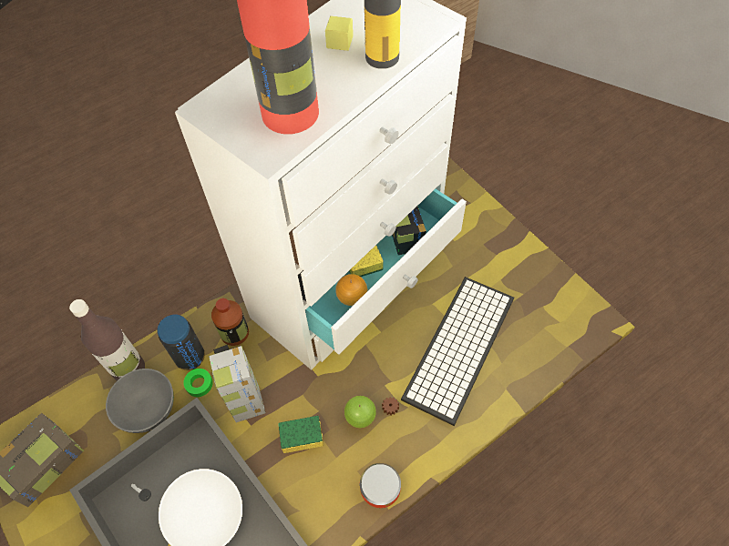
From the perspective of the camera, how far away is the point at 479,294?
1.59 meters

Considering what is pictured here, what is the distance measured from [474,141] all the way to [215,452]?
1.93 meters

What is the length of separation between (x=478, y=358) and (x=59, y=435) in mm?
921

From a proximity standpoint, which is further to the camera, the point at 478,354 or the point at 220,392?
the point at 478,354

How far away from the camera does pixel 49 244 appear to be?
2.64 metres

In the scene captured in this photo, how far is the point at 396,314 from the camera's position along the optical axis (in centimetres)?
158.6

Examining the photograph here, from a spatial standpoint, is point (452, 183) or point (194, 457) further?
point (452, 183)

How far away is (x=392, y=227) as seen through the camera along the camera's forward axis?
1291 mm

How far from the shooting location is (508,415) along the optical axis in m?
1.45

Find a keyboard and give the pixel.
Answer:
(457, 351)

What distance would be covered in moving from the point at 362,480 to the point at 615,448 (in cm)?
117.1

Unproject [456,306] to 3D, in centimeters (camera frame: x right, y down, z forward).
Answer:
(22.2, 8.0, 157.5)

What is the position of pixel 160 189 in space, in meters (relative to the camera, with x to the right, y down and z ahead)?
(-0.862, -0.353, 2.779)

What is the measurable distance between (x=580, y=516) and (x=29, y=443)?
5.199 feet

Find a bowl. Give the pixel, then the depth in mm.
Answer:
[139, 400], 1480 mm

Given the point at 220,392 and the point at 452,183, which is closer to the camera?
the point at 220,392

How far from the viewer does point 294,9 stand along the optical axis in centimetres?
81.6

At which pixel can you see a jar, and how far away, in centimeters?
[180,342], 140.8 centimeters

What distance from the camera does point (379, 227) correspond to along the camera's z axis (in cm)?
131.6

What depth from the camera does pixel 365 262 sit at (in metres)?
1.44
